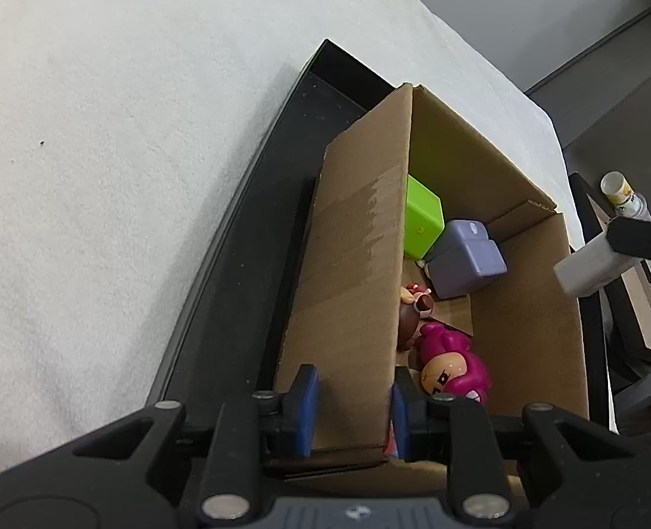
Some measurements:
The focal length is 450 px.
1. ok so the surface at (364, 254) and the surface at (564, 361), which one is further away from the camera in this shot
The surface at (564, 361)
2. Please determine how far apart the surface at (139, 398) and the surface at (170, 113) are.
About 173 millimetres
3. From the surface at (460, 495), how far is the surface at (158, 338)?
About 173 millimetres
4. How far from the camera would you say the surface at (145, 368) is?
About 191 millimetres
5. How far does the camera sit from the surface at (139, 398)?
About 184 millimetres
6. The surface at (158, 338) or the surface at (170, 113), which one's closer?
The surface at (158, 338)
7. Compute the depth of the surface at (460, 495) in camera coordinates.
About 61 millimetres
